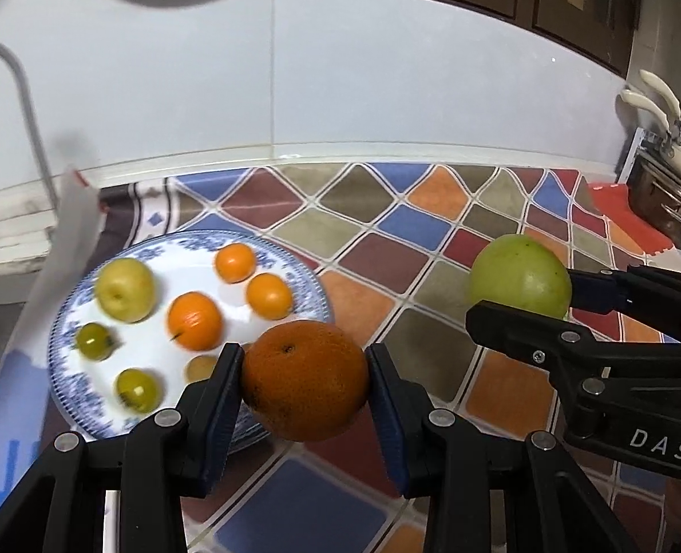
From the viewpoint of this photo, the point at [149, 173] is 32.9 centimetres away.
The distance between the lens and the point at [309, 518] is 15.7 centimetres.
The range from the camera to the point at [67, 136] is 27.4 centimetres.
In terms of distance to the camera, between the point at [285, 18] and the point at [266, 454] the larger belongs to the point at [285, 18].
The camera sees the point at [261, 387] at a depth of 9.8 centimetres.
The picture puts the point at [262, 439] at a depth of 19.0 centimetres.
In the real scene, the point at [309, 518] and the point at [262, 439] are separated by 5.6 centimetres, point to point.
